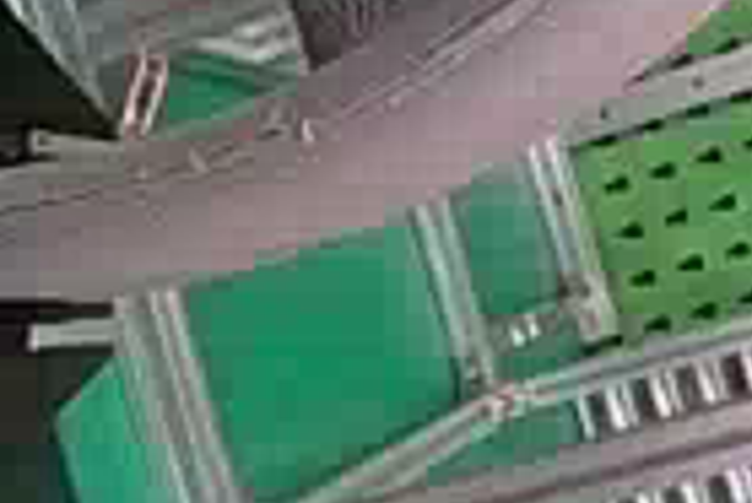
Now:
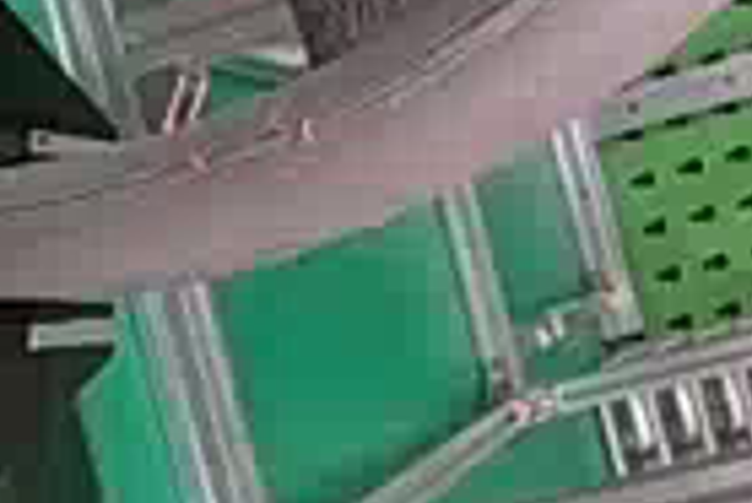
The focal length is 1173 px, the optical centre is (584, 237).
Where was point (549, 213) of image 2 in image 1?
[524, 220]
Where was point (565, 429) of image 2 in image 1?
[539, 421]
